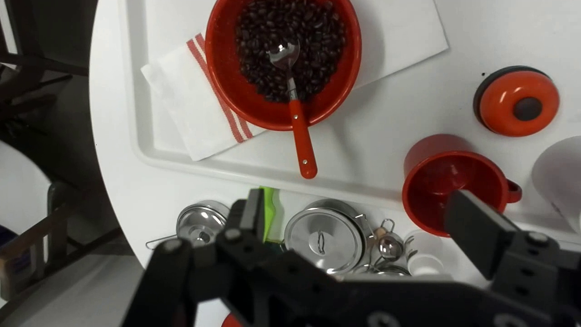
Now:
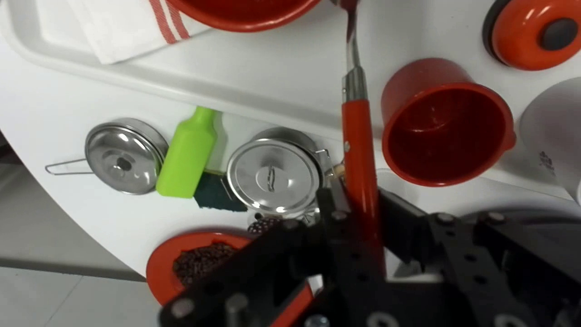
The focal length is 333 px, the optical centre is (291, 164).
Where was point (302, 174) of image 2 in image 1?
[347, 236]
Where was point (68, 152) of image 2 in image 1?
[163, 230]
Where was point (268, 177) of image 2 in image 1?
[318, 240]
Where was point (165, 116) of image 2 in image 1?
[236, 196]
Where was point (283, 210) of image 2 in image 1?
[333, 271]
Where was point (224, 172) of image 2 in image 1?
[282, 240]
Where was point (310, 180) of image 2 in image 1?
[354, 241]
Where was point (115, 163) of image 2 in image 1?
[198, 236]
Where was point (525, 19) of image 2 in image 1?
[501, 99]
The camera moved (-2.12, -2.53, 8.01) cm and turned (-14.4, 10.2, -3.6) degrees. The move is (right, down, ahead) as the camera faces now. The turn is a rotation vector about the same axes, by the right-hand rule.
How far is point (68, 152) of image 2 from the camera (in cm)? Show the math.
Match in image 1: (163, 230)
Lens distortion: small
With the camera's turn undone = (163, 230) rotated by (14.4, -10.2, 3.6) degrees = (90, 137)
Disparity in x = 90 - 68 = 22 px
Pixels from centre = 90 - 291 = -201 px
Depth = (focal length * move right - pixels from centre * move ahead) / disparity = (333 * (-2.12) - (-201) * 8.01) / 22 = (-705.96 - (-1610.01)) / 22 = 904.05 / 22 = 41.1 cm
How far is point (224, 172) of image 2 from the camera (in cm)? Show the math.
Match in image 1: (282, 240)
Lens distortion: small
With the camera's turn undone = (282, 240) rotated by (14.4, -10.2, 3.6) degrees = (220, 153)
Disparity in y = 153 - 172 = -19 px
Pixels from centre = 153 - 164 = -11 px
Depth = (focal length * move down - pixels from centre * move ahead) / disparity = (333 * (-2.53) - (-11) * 8.01) / (-19) = (-842.49 - (-88.11)) / (-19) = -754.38 / (-19) = 39.7 cm
